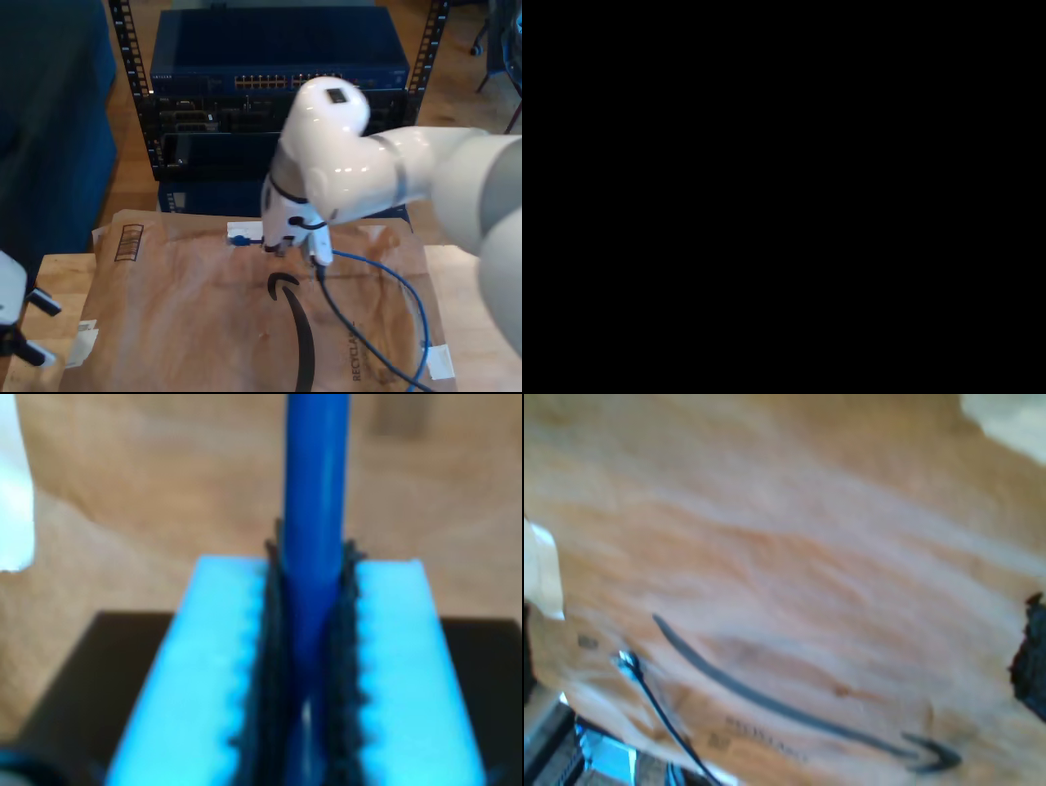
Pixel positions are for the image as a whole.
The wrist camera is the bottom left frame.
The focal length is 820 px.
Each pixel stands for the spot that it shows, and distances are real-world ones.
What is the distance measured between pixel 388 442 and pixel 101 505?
0.074 metres

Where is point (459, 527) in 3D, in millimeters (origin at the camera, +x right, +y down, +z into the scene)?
(45, -14, 184)

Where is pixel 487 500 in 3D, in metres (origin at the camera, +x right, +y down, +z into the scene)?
(0.050, -0.020, 0.179)

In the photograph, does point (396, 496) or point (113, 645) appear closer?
point (113, 645)

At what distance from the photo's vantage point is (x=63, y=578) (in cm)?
21.9

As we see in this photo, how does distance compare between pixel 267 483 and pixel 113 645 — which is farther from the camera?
pixel 267 483

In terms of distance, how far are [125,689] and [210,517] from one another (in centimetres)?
12.0

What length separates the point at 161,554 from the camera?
209 mm

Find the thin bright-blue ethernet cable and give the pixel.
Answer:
(317,466)

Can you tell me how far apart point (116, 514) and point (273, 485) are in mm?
41

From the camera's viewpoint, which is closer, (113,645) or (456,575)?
(113,645)

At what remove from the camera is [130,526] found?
207 millimetres

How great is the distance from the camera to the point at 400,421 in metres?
0.175

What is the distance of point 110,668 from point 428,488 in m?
0.111

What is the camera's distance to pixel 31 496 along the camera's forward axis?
20.9cm

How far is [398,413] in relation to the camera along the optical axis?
0.571 ft

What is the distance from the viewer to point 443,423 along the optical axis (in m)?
0.172

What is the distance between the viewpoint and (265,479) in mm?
192
